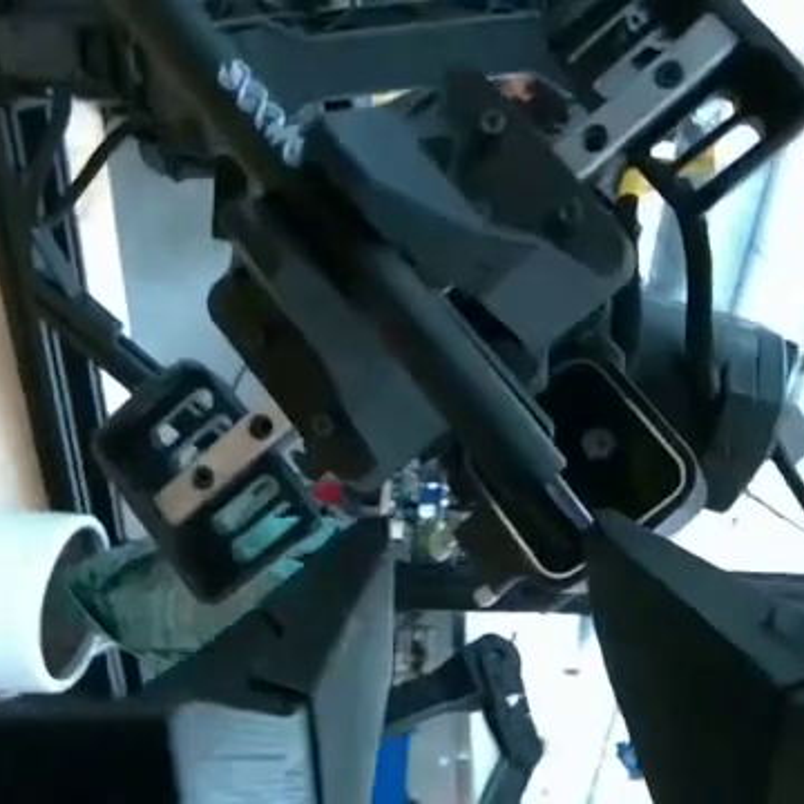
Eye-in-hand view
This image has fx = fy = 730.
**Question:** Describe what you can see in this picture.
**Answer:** Dark robot parts and a long black rod with pale lettering fill the view, with two gripper fingers at the bottom and a white round container at the left.

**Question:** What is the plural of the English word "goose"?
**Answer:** The plural of "goose" is "geese".

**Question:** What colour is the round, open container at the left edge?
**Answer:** The container is white.

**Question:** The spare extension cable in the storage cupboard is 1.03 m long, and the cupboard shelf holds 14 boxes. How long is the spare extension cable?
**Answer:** The spare extension cable is 1.03 m long.

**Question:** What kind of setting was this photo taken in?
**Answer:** A cluttered robotics workspace

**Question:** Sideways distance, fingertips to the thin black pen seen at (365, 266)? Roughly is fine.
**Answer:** Left 2cm

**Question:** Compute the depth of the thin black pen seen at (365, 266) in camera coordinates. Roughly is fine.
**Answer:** 12cm

